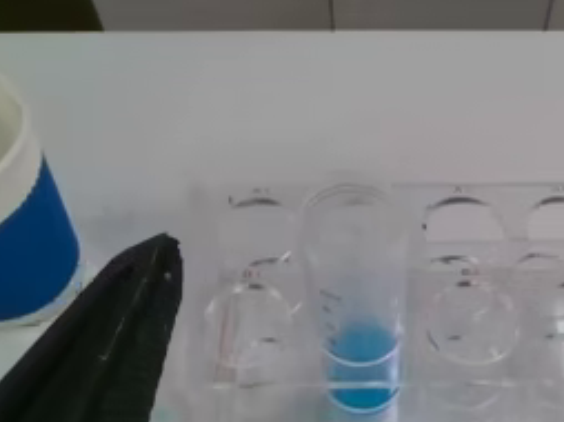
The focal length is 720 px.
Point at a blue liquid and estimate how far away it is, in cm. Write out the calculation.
Position in the image: (367, 343)
Edges: (329, 367), (398, 367)
Apparent size = 398 - 329 = 69 px
True size ≈ 2.4 cm
Depth = focal length * true size / apparent size = 720 * 2.4 / 69 = 25.0 cm
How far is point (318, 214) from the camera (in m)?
0.25
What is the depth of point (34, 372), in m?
0.09
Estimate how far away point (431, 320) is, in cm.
24.6
